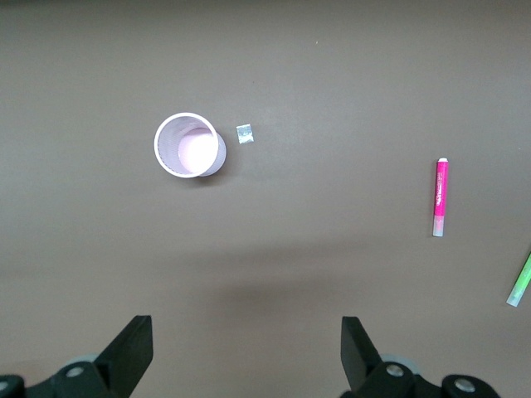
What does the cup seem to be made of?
Probably plastic
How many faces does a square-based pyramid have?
Five
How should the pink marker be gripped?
Close the jaws across its narrow width, near the middle of the barrel.
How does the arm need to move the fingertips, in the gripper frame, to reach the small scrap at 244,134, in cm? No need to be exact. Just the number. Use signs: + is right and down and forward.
[-3, -14, 38]
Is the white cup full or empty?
It looks empty
